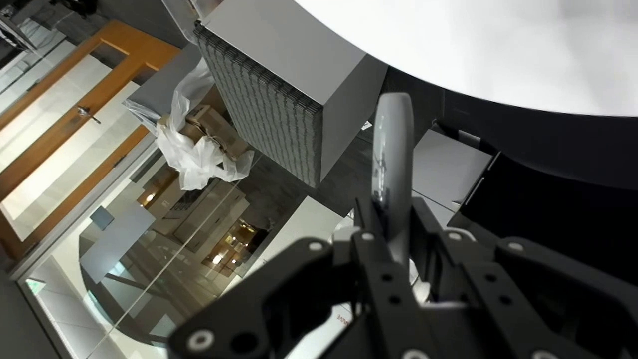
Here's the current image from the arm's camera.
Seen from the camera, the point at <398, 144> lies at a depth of 0.156 metres.
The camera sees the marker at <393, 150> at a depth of 0.156 metres.
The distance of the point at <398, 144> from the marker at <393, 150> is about 0.003 metres.
